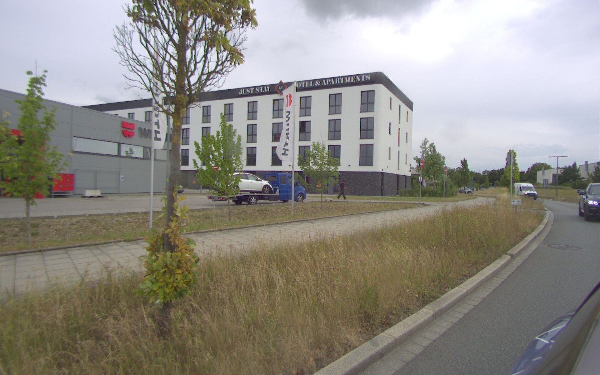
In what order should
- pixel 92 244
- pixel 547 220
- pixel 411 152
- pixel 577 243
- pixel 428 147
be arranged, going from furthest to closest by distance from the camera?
pixel 411 152 → pixel 428 147 → pixel 547 220 → pixel 577 243 → pixel 92 244

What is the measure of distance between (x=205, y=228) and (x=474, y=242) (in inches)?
275

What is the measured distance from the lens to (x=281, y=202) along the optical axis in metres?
22.5

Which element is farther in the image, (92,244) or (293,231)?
(293,231)

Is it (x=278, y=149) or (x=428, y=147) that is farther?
(x=428, y=147)

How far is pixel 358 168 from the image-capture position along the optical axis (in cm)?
3818

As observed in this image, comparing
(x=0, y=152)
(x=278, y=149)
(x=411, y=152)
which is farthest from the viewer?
(x=411, y=152)

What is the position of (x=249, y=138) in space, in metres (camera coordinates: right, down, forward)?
(-6.67, -6.26, 44.64)

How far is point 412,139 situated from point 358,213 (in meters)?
41.7

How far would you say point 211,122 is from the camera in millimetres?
47002

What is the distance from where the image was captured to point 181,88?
2992 mm

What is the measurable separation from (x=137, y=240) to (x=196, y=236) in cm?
123

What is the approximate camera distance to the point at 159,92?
274 cm

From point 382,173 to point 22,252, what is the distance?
3569 centimetres

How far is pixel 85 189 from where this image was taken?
24.3 m

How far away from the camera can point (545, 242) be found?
316 inches

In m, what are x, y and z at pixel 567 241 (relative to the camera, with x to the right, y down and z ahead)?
(7.04, 1.44, 8.05)

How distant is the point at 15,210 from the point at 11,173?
8.55m

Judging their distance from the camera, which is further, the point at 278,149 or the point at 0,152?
the point at 278,149

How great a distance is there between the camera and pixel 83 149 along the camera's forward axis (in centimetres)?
2415

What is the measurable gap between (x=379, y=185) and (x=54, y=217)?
31.7m

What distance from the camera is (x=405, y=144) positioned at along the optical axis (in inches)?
1845

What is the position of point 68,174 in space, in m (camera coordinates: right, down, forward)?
(-16.55, -0.67, 22.60)
